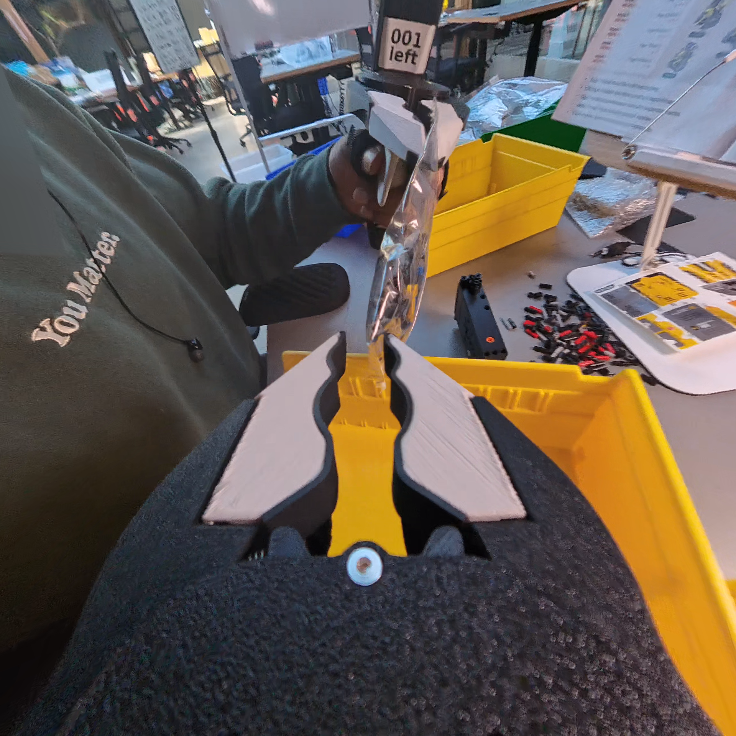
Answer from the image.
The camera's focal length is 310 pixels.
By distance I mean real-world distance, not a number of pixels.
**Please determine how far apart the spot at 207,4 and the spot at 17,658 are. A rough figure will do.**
270 centimetres.

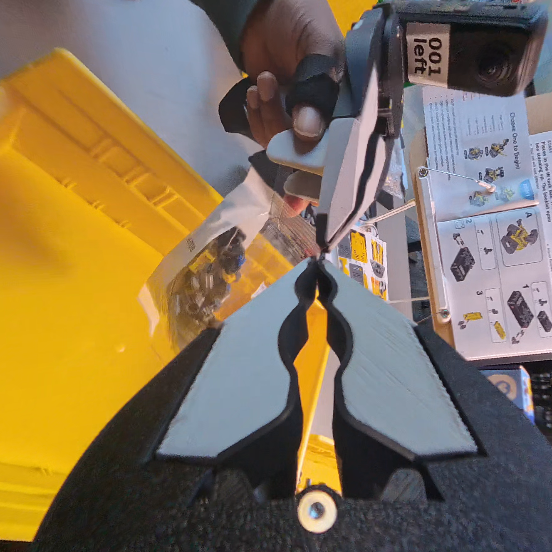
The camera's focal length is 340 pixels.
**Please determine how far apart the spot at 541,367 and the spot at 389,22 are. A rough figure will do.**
182 centimetres.

